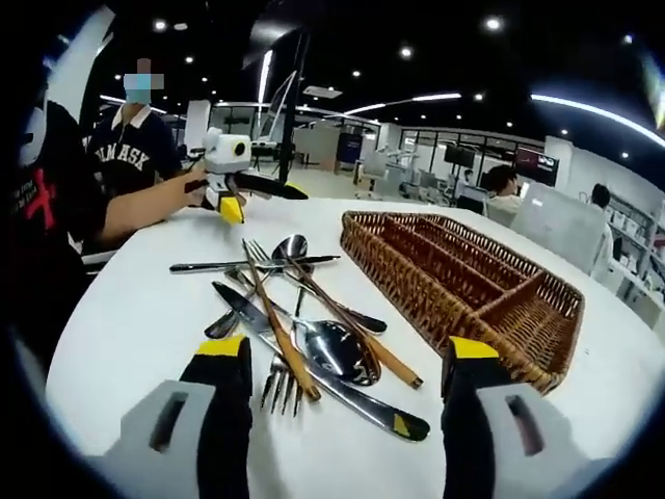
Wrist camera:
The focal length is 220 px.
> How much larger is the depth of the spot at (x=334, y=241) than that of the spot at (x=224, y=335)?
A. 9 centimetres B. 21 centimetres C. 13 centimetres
B
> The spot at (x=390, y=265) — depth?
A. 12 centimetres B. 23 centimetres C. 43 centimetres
B
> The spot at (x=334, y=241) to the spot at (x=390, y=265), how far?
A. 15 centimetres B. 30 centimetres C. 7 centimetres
A
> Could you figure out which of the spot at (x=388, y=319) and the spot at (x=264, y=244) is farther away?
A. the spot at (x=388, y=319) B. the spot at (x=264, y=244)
B
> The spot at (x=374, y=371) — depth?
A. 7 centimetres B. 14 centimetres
B
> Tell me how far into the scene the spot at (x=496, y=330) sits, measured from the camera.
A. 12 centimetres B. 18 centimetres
B
